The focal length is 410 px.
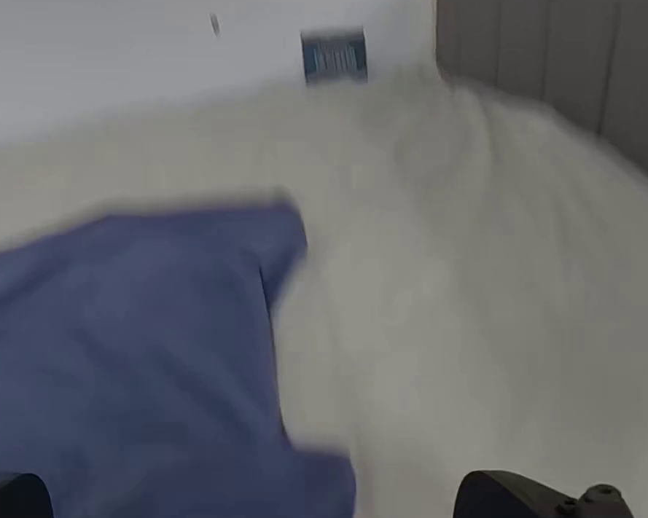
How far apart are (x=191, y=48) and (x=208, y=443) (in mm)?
1057

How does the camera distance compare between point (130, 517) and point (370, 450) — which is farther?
point (370, 450)

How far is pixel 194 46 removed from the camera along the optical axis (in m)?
0.982

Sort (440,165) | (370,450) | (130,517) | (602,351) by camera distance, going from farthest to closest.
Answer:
(440,165), (602,351), (370,450), (130,517)

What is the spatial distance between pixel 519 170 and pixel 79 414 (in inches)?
21.89

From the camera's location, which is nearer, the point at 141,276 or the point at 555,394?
the point at 555,394

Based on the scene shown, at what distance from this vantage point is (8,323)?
0.303 meters

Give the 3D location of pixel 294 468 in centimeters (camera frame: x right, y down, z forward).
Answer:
(-1.4, 12.3, 22.3)

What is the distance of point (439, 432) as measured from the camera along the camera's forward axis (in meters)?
0.253

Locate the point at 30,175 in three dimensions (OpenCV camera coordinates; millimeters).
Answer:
(-545, -169, 639)

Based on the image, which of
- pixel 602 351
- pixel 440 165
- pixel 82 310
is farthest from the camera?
pixel 440 165

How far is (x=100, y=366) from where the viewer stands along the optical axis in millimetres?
271

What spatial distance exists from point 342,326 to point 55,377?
9.12 inches

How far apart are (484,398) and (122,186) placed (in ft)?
1.754

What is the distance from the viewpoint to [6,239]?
1.459 feet

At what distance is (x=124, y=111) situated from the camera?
40.51 inches

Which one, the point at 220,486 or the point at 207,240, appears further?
the point at 207,240

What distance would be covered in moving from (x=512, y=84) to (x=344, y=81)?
0.476 m

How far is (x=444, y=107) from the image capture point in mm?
738

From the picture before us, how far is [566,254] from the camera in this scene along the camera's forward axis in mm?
380

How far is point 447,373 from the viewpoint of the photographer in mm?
291

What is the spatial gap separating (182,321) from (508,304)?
0.277 m

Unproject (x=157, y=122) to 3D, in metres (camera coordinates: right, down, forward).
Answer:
(-0.360, -0.310, 0.834)
